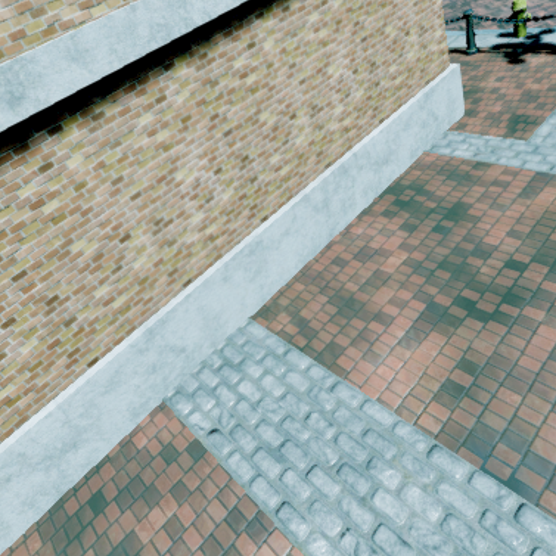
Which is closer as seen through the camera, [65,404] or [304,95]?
[65,404]

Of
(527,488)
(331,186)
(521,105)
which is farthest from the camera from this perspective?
(521,105)

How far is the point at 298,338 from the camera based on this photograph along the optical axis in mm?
5254

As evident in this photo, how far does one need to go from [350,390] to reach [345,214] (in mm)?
2513

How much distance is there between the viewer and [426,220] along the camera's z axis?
5.91m

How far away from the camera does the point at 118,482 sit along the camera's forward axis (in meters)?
4.76

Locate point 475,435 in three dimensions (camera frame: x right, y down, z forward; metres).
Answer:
(1.57, 1.22, 4.00)

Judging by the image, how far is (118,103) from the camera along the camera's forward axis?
3.87 m

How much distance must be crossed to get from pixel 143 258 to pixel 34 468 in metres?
2.06

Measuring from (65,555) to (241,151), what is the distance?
3967 millimetres

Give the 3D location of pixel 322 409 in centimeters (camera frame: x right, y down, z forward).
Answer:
(41, 116, 456)

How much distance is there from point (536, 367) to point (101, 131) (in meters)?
4.22

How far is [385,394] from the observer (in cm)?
448

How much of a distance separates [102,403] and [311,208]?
3098 mm

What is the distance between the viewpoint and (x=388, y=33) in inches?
226

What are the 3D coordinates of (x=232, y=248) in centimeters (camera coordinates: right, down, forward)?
(-51, -36, 529)

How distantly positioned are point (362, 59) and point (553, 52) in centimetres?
474

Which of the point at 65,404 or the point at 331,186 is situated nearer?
the point at 65,404

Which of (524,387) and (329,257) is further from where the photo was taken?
(329,257)

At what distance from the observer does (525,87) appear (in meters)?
7.39

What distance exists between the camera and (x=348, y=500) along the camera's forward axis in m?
3.96

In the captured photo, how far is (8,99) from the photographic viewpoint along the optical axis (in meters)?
3.26

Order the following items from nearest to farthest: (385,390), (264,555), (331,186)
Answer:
1. (264,555)
2. (385,390)
3. (331,186)
